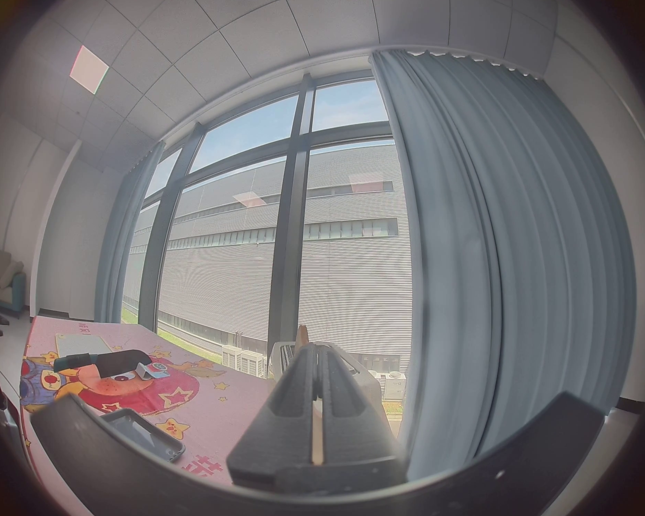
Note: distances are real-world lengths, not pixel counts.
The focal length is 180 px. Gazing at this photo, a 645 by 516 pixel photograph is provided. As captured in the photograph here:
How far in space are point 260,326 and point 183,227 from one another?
118.4 centimetres

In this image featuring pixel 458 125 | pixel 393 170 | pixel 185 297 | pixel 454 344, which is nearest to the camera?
pixel 454 344

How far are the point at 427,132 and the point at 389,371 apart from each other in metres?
1.001

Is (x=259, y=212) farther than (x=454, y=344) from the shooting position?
Yes

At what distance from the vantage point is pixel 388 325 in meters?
0.721

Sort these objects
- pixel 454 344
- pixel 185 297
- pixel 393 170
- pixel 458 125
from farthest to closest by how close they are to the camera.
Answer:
1. pixel 185 297
2. pixel 393 170
3. pixel 458 125
4. pixel 454 344

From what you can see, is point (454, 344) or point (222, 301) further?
point (222, 301)

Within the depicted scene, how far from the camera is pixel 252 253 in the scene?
100.1cm

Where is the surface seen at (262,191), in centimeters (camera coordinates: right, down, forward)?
(-39.4, -43.5, 109.5)

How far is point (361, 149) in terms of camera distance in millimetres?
966

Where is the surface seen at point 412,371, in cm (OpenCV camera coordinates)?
(27.0, 34.3, 45.4)

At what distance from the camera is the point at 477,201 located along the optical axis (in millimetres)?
506

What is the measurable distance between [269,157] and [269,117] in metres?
0.609

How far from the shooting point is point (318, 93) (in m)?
1.251

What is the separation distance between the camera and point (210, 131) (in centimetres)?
165.6

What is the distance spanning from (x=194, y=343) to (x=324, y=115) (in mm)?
1940

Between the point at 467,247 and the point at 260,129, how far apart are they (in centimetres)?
171.3

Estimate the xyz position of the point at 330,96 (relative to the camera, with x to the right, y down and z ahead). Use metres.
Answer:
(0.078, -1.374, 1.193)

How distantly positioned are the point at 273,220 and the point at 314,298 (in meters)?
0.508

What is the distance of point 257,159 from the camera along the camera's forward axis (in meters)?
1.165

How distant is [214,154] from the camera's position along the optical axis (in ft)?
4.783

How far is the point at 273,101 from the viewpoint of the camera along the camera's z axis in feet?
4.573
